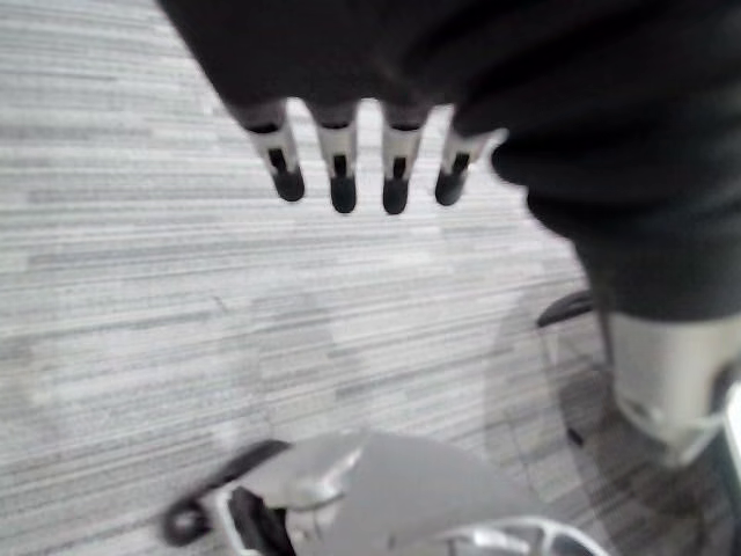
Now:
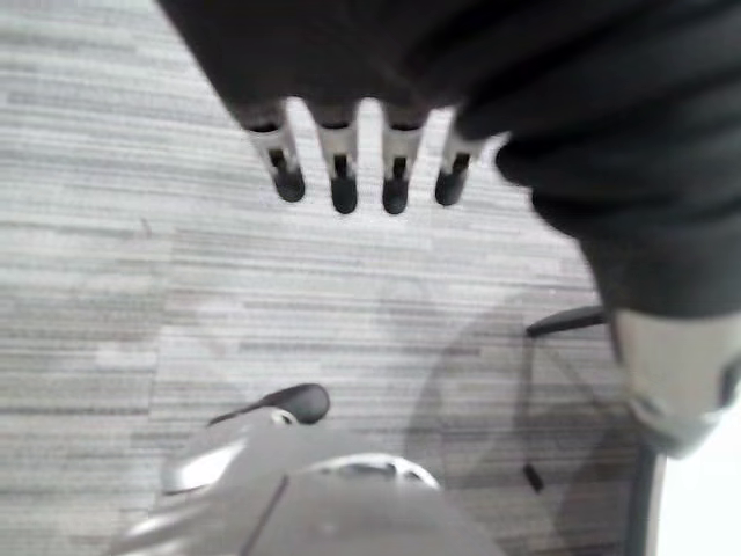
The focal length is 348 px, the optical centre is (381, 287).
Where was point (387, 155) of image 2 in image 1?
on the gripper
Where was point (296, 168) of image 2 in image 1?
on the gripper
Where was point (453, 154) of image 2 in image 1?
on the gripper
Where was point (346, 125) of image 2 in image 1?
on the gripper
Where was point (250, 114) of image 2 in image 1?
on the gripper
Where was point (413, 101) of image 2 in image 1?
on the gripper
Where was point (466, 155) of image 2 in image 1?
on the gripper
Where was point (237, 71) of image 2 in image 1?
on the gripper
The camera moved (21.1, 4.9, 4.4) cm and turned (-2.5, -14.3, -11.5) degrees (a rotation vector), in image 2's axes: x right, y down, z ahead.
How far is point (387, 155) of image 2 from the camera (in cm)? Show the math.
Same point in image 1: it moves with the camera, so can't triangulate
Depth by eye ≈ 12.8 cm
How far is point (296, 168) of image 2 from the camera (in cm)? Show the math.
Same point in image 1: it moves with the camera, so can't triangulate
Depth by eye ≈ 13.1 cm
